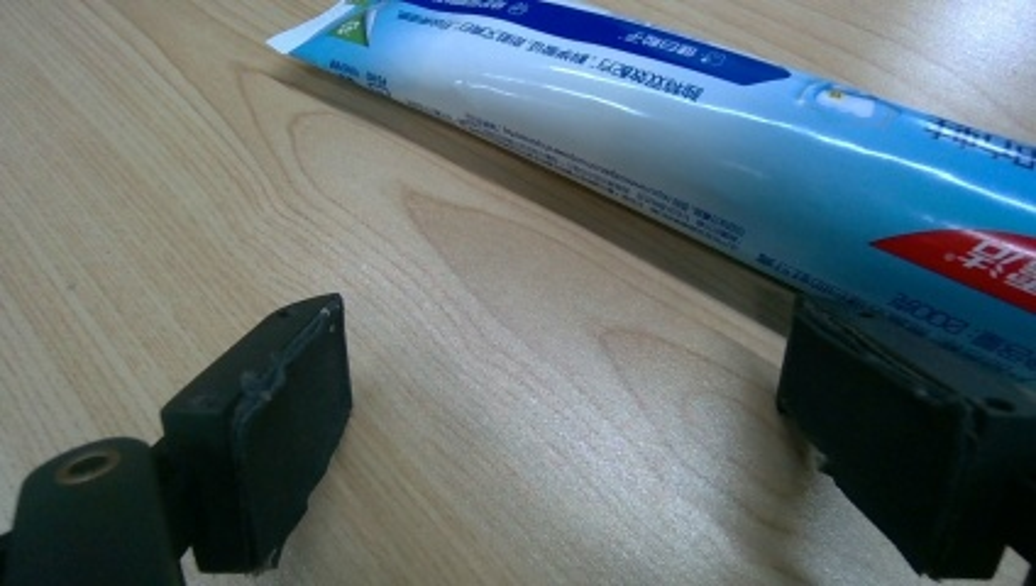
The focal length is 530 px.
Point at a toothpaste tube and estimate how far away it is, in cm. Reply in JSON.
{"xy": [866, 198], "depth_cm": 8.9}
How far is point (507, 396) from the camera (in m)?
0.104
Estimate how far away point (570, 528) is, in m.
0.092
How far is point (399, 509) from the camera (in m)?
0.094
